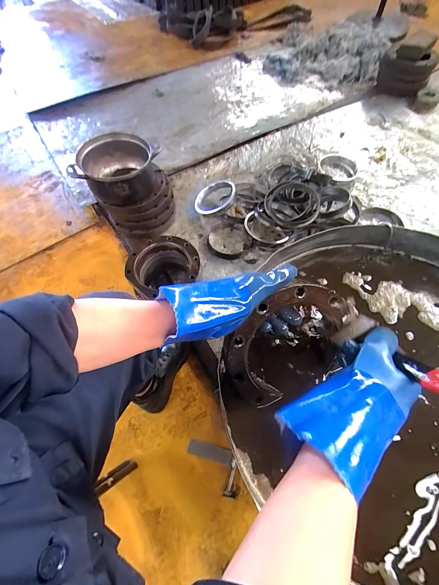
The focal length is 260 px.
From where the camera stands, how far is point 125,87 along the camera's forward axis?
1.57m

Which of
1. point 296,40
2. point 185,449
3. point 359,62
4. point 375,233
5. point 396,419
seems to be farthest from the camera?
point 296,40

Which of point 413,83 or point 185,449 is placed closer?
point 185,449

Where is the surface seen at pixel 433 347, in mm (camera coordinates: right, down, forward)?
(387, 99, 475)

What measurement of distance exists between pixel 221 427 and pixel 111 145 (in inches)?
37.78

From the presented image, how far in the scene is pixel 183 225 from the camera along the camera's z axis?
3.466 ft

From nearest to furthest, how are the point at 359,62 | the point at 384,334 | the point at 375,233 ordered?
the point at 384,334
the point at 375,233
the point at 359,62

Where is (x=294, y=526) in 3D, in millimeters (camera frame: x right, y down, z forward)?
(57, 179, 202)

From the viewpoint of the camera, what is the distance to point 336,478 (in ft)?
0.75

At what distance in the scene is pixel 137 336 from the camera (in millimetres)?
331

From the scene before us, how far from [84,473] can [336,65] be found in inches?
81.15

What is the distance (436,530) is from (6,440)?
21.11 inches

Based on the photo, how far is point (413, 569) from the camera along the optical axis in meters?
0.34

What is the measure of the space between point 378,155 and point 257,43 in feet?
4.17

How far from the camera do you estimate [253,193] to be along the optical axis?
1.11m

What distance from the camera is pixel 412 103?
52.06 inches

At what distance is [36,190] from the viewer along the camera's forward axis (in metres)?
1.22

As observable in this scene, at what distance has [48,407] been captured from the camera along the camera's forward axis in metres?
0.34

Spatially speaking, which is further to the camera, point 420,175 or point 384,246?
point 420,175

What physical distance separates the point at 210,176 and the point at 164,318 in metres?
0.97

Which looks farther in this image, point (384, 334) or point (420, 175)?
point (420, 175)

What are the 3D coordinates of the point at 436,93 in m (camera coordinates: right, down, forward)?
(1.095, -1.003, 1.323)

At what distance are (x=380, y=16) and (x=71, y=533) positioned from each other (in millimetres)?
2703
